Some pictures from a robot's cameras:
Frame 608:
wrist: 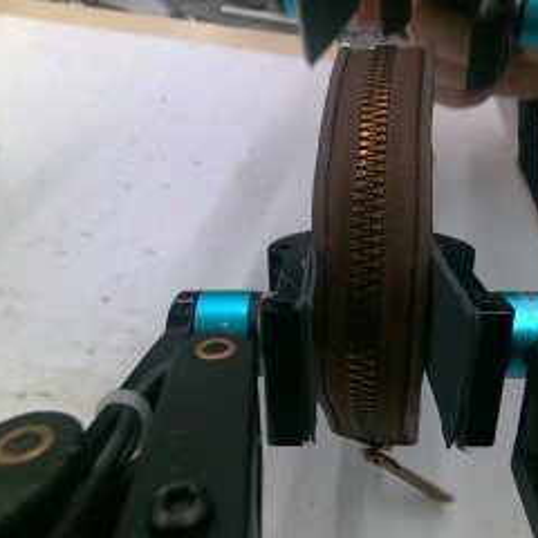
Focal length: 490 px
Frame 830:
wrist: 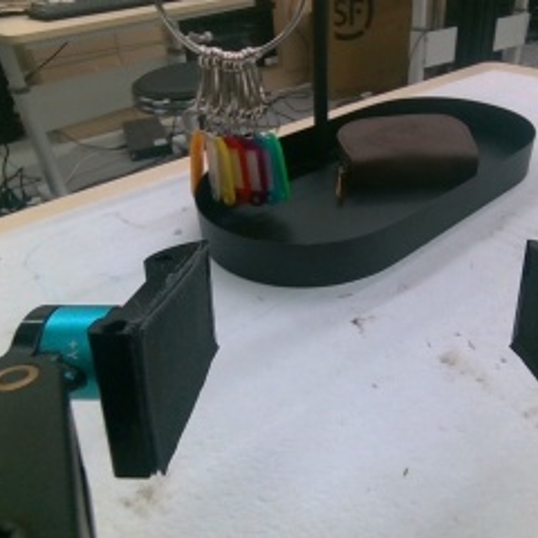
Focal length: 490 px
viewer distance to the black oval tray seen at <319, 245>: 26.4 cm
